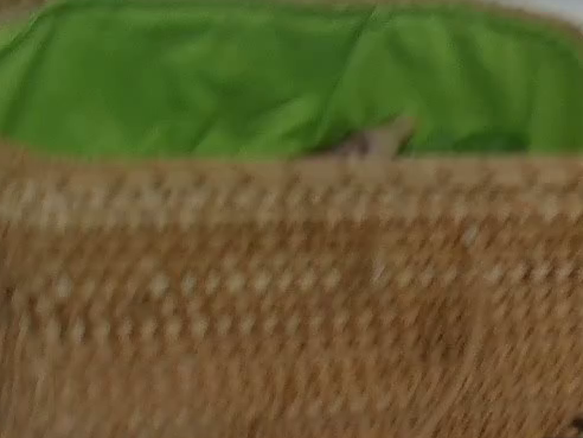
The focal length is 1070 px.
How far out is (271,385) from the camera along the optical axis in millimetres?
317

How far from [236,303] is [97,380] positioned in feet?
0.149

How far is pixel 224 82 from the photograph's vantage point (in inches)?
17.32

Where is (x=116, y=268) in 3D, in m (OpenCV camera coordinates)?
(-0.046, 0.013, 0.279)

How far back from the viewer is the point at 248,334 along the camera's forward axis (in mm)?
304

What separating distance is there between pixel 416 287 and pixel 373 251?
0.82 inches

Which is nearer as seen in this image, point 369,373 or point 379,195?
point 379,195

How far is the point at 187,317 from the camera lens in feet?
0.967

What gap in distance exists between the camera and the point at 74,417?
30.3cm

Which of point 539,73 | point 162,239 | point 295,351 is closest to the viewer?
point 162,239

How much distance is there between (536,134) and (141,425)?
20.0 centimetres

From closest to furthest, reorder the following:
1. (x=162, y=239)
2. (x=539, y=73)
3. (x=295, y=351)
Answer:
(x=162, y=239)
(x=295, y=351)
(x=539, y=73)

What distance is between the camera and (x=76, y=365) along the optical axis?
29.2cm

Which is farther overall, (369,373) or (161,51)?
(161,51)

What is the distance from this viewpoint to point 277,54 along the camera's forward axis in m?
0.440

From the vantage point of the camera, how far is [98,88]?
1.380 feet

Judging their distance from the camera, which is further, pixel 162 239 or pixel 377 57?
pixel 377 57

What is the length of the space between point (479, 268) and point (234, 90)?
0.164 m

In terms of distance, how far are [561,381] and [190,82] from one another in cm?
18.5

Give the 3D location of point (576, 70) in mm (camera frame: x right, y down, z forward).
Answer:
(102, -54, 402)

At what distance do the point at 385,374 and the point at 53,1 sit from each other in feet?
0.620

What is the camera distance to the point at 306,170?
0.287m

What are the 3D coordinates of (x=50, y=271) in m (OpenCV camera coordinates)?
(-0.063, 0.014, 0.275)
